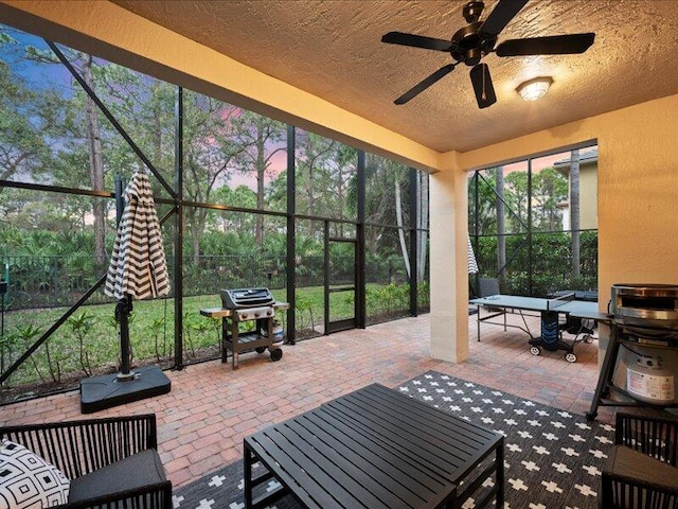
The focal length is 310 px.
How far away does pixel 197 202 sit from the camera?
170 inches

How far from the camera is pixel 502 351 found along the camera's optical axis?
4902mm

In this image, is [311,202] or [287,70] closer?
[287,70]

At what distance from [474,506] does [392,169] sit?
6.46m

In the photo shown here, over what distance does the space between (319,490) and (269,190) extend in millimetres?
4461

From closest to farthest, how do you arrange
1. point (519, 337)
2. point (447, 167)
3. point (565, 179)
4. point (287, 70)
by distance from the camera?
point (287, 70) < point (447, 167) < point (519, 337) < point (565, 179)

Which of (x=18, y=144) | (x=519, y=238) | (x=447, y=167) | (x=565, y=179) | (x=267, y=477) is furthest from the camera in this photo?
(x=565, y=179)

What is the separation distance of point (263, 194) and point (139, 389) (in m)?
3.15

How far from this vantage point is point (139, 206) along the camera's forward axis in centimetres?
325

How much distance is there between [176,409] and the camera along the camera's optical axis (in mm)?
3057

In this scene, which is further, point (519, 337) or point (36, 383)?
point (519, 337)

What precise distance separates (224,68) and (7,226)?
2.84 meters

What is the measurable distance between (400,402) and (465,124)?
9.80ft

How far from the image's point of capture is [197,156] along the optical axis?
4.44m

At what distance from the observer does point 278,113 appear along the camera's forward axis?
2717 mm

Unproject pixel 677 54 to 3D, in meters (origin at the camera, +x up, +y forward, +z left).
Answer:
(1.47, 2.29, -2.49)

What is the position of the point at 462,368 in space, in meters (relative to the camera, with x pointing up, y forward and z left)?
(-1.53, 4.16, -1.65)

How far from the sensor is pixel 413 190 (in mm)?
7496

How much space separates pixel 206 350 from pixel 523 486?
412 centimetres

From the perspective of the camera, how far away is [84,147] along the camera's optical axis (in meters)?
3.55

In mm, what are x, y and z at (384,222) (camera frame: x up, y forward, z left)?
(738, 7086, -1029)

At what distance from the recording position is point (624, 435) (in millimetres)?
1789

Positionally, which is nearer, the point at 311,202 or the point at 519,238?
the point at 311,202
